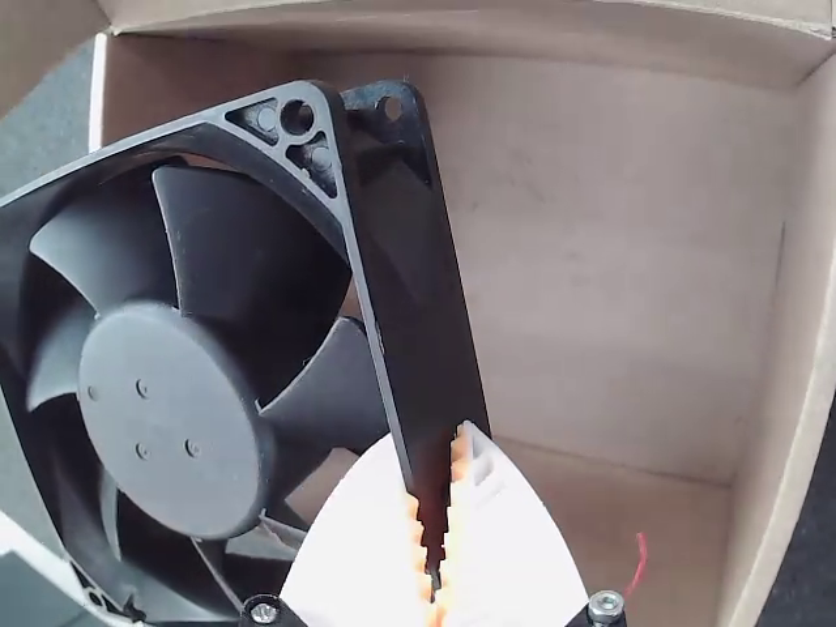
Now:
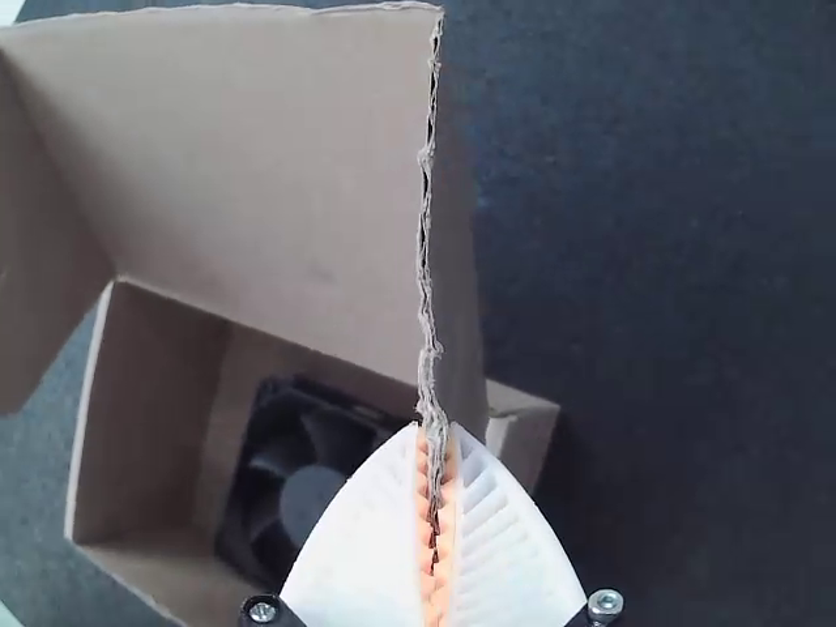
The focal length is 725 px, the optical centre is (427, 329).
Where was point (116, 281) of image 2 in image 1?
[110, 33]
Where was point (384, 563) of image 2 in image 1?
moved
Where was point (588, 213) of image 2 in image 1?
out of view
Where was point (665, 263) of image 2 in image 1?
out of view
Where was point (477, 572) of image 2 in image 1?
moved
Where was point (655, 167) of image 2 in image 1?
out of view
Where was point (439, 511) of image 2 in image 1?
moved
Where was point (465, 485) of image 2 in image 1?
moved
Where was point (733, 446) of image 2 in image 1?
out of view
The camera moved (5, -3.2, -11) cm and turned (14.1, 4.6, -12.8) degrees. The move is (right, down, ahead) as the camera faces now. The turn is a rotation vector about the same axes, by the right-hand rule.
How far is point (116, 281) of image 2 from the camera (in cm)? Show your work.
In image 1: (110, 33)
Lens distortion: too large to triangulate
Depth by eye ≈ 26.5 cm
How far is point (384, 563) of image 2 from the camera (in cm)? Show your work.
In image 1: it moved, so can't triangulate
Depth by eye ≈ 11.2 cm
